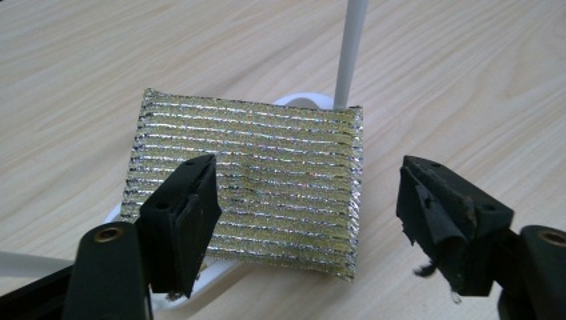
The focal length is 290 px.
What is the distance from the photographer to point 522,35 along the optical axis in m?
0.229

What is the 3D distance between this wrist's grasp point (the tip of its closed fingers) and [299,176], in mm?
31

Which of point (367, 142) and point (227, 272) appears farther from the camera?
point (367, 142)

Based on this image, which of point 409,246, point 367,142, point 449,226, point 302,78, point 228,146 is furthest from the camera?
point 302,78

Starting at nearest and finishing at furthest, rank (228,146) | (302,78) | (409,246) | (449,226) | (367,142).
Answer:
(449,226) → (228,146) → (409,246) → (367,142) → (302,78)

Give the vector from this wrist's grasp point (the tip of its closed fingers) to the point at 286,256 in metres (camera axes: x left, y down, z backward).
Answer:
(0.008, 0.039, -0.025)

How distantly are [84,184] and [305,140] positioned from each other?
0.530 ft

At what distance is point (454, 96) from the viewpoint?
20.9 cm

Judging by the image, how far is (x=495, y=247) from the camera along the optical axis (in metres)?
0.068

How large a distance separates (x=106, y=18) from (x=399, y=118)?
277mm

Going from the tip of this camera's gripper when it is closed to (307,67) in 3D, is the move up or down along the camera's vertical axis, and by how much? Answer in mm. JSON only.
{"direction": "up", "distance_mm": 81}

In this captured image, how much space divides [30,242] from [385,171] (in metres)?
0.235

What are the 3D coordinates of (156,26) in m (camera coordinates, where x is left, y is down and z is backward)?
(0.114, -0.122, -0.260)

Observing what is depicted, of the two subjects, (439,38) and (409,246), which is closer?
(409,246)

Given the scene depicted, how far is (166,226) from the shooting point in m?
0.067

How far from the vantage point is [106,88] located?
0.235 m

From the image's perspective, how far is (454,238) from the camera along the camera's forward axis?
7.4cm

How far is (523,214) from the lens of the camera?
172 millimetres

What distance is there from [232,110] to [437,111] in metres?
0.147

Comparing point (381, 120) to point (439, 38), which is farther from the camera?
point (439, 38)

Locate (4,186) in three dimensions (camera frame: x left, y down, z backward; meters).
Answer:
(0.198, 0.018, -0.204)

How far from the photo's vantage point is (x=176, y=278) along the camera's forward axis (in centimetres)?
7.1

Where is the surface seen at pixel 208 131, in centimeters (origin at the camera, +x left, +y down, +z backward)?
(3.8, -1.5, -14.8)

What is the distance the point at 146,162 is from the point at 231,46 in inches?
5.52

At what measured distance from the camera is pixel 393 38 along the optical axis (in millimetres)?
236

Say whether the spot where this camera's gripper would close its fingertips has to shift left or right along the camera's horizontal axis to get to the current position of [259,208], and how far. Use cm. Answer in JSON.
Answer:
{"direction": "left", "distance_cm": 2.1}

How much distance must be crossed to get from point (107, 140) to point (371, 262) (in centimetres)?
20.2
